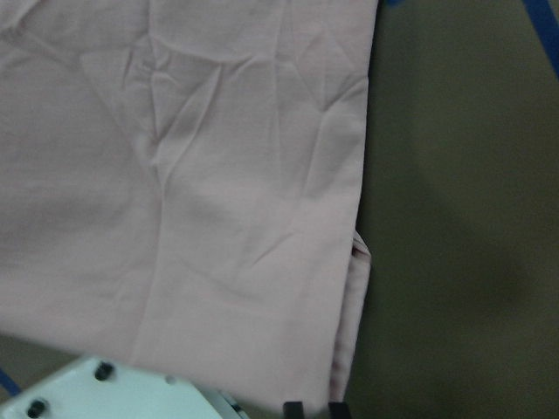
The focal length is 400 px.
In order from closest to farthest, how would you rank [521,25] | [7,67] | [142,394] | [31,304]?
1. [521,25]
2. [7,67]
3. [31,304]
4. [142,394]

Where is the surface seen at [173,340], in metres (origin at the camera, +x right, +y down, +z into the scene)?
(-0.062, 0.077, 0.235)

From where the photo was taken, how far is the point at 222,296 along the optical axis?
9.05 inches

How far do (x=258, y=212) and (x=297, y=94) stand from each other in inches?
2.60

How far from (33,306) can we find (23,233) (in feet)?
0.150

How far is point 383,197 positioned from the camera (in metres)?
0.221

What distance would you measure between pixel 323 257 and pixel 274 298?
0.116 feet

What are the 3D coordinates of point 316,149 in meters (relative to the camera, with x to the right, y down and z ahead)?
(0.019, -0.031, 0.214)

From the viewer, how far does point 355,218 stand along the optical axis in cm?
21.6

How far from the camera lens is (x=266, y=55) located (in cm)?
20.3

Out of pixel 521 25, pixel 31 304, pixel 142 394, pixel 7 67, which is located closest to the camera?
pixel 521 25

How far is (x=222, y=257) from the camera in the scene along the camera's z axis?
22.7 cm

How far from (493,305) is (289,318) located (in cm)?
12.0

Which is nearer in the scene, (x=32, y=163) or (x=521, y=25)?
(x=521, y=25)

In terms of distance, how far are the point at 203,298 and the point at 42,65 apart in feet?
0.501

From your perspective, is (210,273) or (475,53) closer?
(475,53)

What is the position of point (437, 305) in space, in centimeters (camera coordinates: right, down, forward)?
(9.2, 5.7, 23.7)

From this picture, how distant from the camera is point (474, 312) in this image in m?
0.236

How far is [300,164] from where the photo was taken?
0.217 meters

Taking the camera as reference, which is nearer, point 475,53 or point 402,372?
point 475,53

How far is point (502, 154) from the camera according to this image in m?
0.210

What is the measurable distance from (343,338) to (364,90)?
13.1 cm

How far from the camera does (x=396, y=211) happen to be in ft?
0.728
